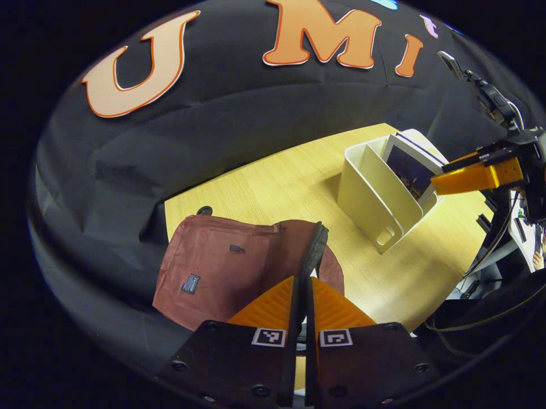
Query: Which one is farther, camera-wise: the schoolbag located at (219, 267) or the spot at (211, 308)?
Result: schoolbag located at (219, 267)
Query: I'm trying to tell which is farther from the camera, the spot at (369, 258) or the spot at (280, 133).
Result: spot at (280, 133)
Query: What's the spatial distance between the spot at (311, 209) and the schoolbag located at (219, 267), in meters?
Result: 0.300
Query: Depth of the spot at (271, 332) from the viewer, in meters?
Result: 0.064
Query: Is it the spot at (210, 288) or the spot at (435, 142) that's closer to the camera?
Result: spot at (210, 288)
